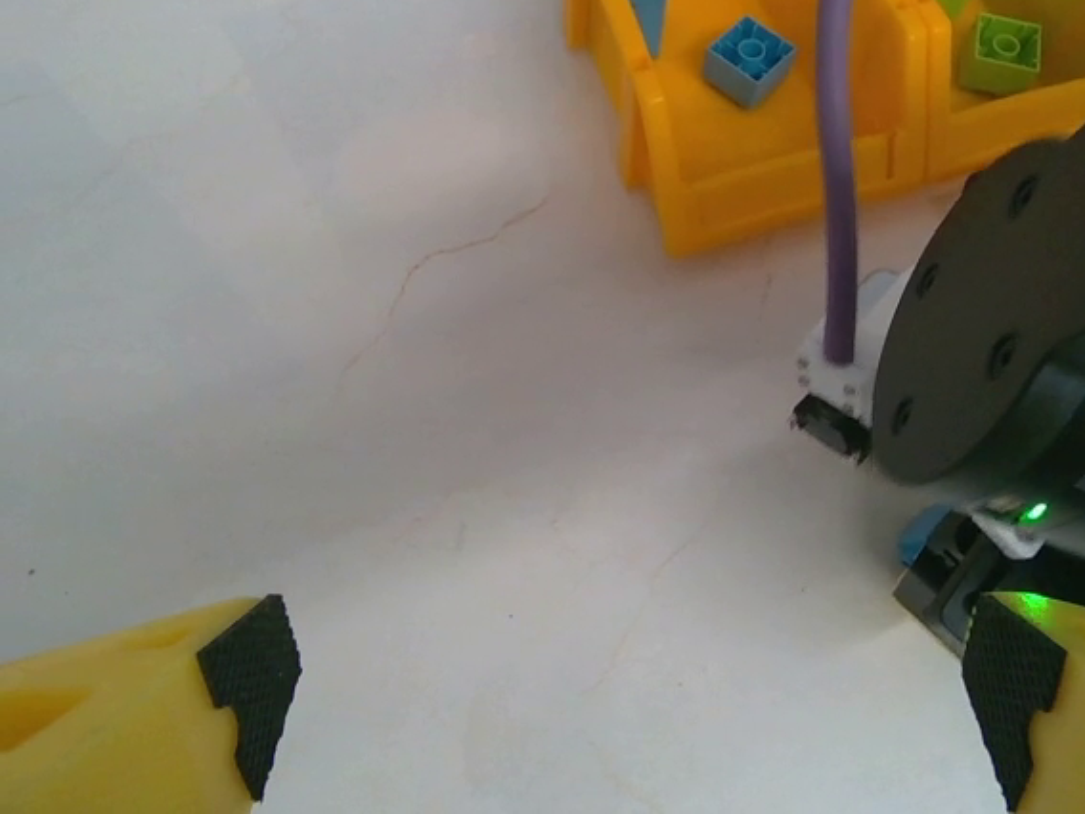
Going from the blue brick @ x=747, y=66 to the small lime green brick @ x=1001, y=62, what are the camera-frame left/right, up/down and forward/back distances? Answer in centimeters.
13 to the right, 0 up, 1 forward
Is the blue brick @ x=747, y=66 narrower than a width of 9 centimeters?
Yes
